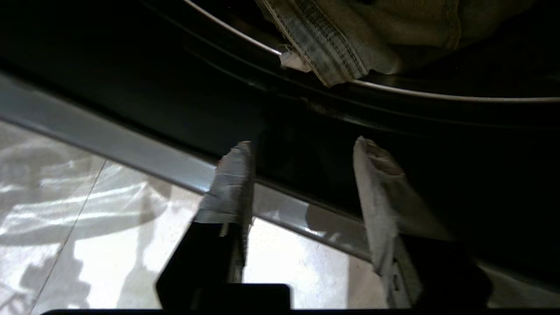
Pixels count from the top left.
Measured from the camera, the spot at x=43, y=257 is 57.1 cm away.
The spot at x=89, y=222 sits 57.4 cm from the camera.
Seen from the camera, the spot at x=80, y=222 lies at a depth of 57.5 cm.
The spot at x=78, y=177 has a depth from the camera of 58.5 cm.
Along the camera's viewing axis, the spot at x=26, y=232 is 57.8 cm out.
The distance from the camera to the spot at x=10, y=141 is 60.4 cm.
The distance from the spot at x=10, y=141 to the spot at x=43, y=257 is 26.3 cm.
